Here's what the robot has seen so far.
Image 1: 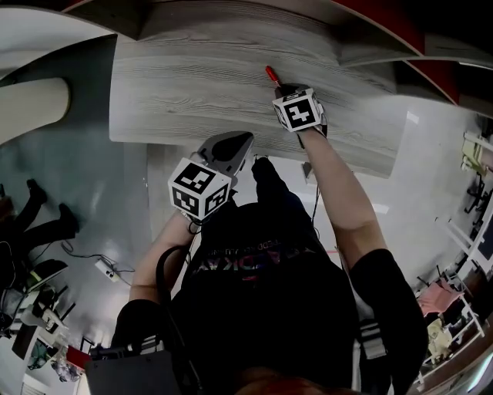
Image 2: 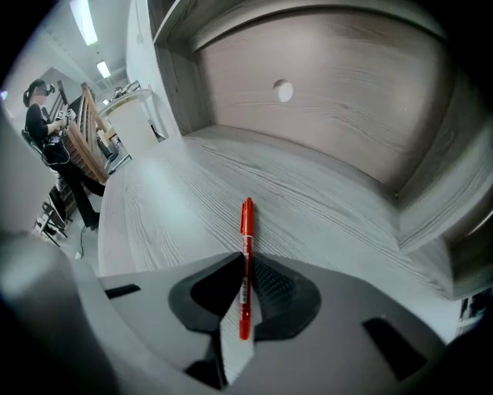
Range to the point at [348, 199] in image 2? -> 0.151 m
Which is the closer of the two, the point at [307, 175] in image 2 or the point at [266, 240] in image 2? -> The point at [266, 240] in image 2
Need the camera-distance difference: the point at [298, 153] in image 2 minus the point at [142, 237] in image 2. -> 0.091 m
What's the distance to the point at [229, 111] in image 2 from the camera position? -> 0.332 m
